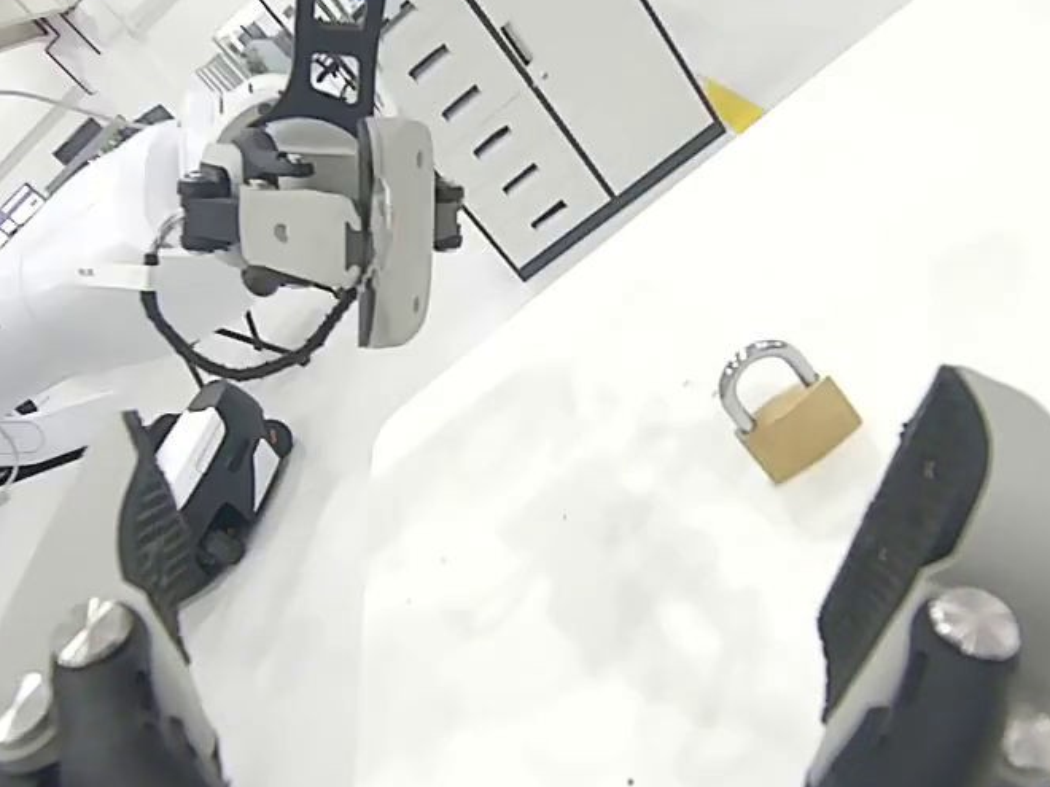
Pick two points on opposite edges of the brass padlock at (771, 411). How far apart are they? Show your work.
Actual size ~ 4.0 cm
Edges: (740, 437), (818, 375)
Size in the image = sqrt((818 - 740)**2 + (437 - 375)**2) = 100 px
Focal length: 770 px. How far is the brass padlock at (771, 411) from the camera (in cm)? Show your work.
Depth = focal length * actual size / size in the image = 770 * 4.0 / 100 = 30.8 cm
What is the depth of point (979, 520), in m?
0.076
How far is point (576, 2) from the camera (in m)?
1.745
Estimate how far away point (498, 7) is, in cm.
171.8
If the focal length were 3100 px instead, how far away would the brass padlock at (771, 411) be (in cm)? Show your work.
Depth = focal length * actual size / size in the image = 3100 * 4.0 / 100 = 124.0 cm
